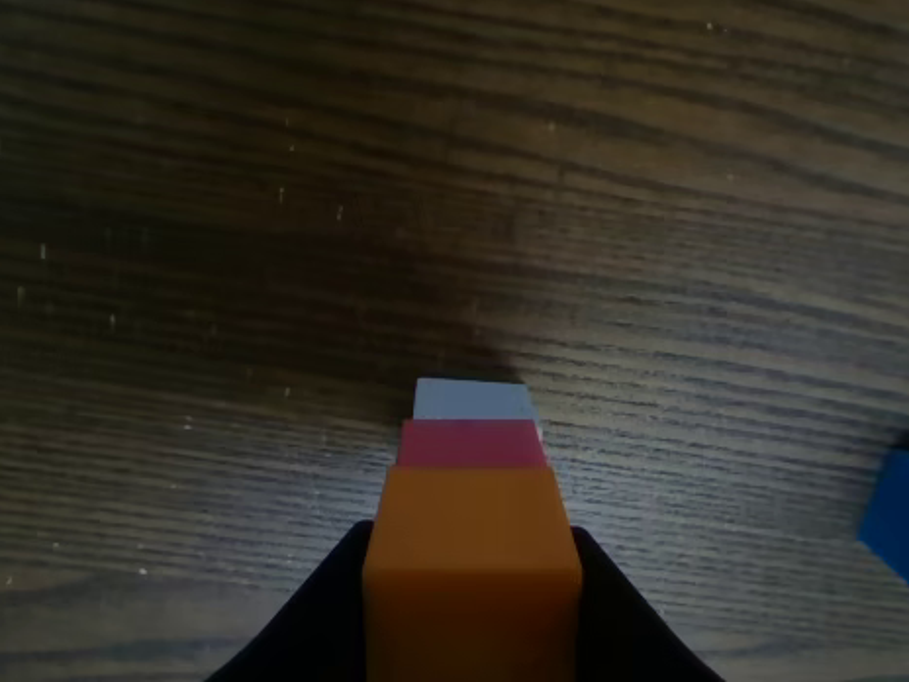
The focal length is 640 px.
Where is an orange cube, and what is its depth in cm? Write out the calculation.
Location: (473, 563)
Endpoints: (363, 574), (580, 574)
Span in pixels = 580 − 363 = 217 px
True span ≈ 2.6 cm
Distance = focal length × true span / span in pixels = 640 × 2.6 / 217 = 7.7 cm
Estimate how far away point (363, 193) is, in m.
0.139
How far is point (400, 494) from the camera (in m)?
0.090
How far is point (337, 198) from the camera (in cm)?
13.9
